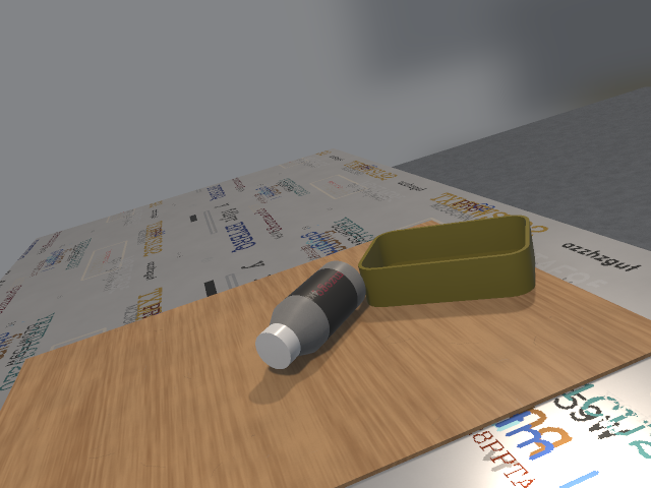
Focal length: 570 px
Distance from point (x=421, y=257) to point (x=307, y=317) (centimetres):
17
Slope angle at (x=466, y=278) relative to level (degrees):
90
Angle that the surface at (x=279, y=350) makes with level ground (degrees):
90
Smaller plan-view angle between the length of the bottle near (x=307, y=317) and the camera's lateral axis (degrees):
59
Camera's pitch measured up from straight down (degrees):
72
